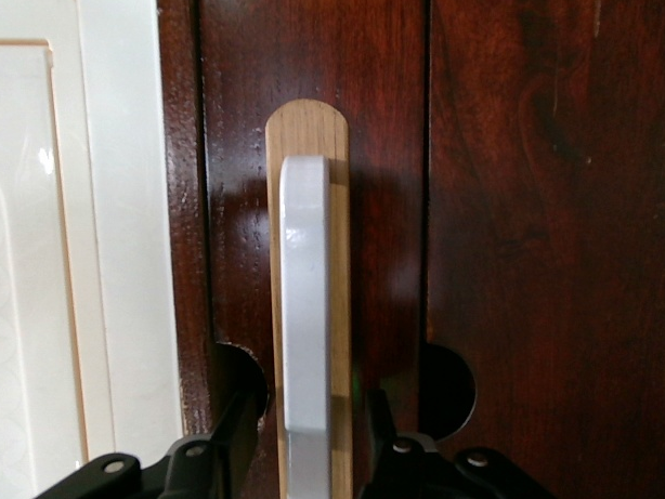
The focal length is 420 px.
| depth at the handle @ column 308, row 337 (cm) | 12.8 |
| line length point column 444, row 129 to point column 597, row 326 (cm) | 9.4 |
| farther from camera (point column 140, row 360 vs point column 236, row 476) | point column 140, row 360 |
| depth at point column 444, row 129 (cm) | 14.8 |
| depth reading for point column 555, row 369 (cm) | 15.9 |
